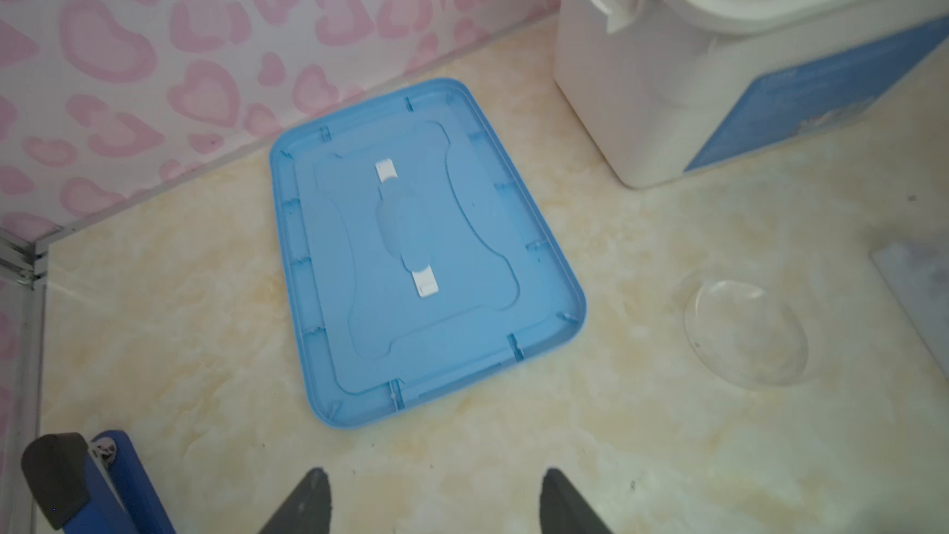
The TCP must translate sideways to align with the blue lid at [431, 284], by 5 mm to the right.
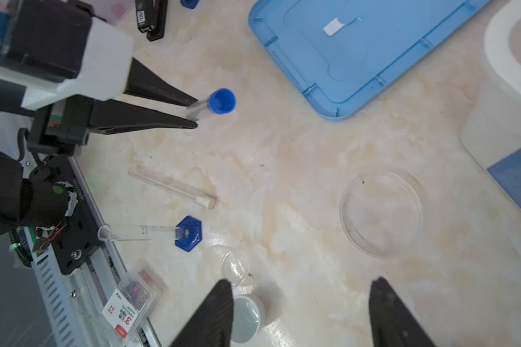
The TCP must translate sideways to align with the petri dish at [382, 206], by 103 mm to the right.
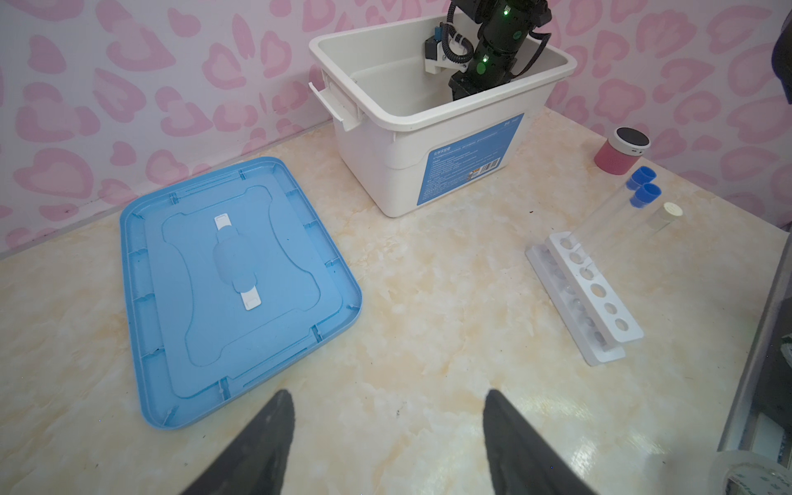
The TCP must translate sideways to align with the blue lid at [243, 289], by 178 mm to the left.
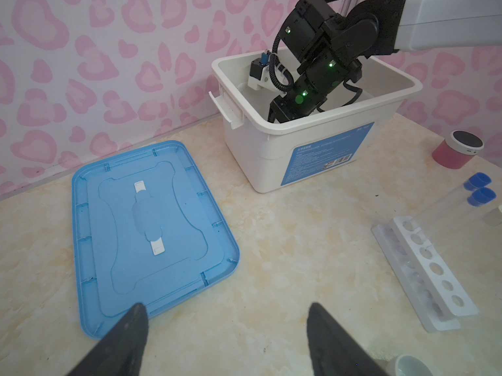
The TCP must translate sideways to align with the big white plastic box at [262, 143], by 64 mm to the right.
